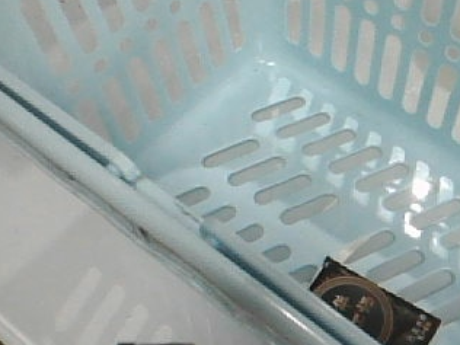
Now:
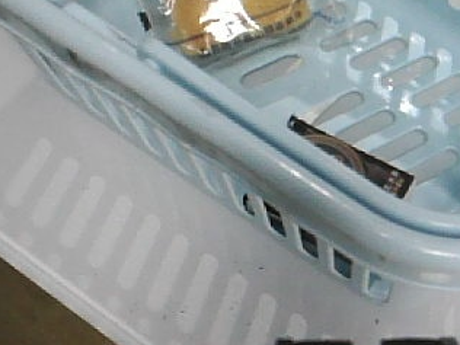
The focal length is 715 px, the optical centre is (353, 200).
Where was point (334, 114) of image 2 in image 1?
[366, 252]
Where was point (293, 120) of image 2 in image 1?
[328, 260]
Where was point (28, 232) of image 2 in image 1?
out of view
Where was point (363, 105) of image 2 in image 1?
[394, 244]
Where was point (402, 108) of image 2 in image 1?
[431, 248]
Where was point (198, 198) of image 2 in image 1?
[234, 330]
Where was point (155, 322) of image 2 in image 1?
out of view
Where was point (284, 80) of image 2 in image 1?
[321, 218]
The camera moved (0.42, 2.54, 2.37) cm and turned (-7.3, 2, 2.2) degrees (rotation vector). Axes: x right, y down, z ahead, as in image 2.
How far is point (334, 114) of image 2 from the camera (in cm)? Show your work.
In image 1: (366, 252)
Lens distortion: small
Corrected for the turn = (366, 252) rotated by (7.3, -2, -2.2) degrees = (341, 161)
Parallax in y = 161 − 114 = 47 px
Pixels from centre = 161 − 200 = -39 px
Depth = (focal length × move down − pixels from centre × move ahead) / parallax = (715 × 2.54 − (-39) × 2.37) / 47 = (1816.1 − (-92.43)) / 47 = 1908.53 / 47 = 40.6 cm
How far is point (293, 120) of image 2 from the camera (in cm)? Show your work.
In image 1: (328, 260)
Lens distortion: small
Corrected for the turn = (328, 260) rotated by (7.3, -2, -2.2) degrees = (304, 170)
Parallax in y = 170 − 120 = 50 px
Pixels from centre = 170 − 200 = -30 px
Depth = (focal length × move down − pixels from centre × move ahead) / parallax = (715 × 2.54 − (-30) × 2.37) / 50 = (1816.1 − (-71.1)) / 50 = 1887.2 / 50 = 37.7 cm
